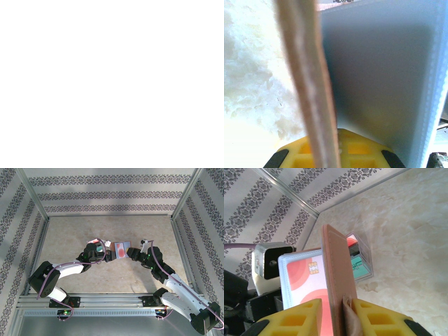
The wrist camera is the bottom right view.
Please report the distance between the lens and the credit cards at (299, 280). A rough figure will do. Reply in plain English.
I'd say 5 inches.
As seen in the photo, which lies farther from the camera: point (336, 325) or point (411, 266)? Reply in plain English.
That would be point (411, 266).
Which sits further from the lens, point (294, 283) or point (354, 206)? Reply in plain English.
Point (354, 206) is more distant.
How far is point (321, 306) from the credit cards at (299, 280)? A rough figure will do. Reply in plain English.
2 inches
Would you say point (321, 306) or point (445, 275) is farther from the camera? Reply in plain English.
My answer is point (445, 275).
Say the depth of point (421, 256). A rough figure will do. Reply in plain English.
Roughly 12 inches from the viewpoint.
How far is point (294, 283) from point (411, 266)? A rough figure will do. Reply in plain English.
About 11 inches.
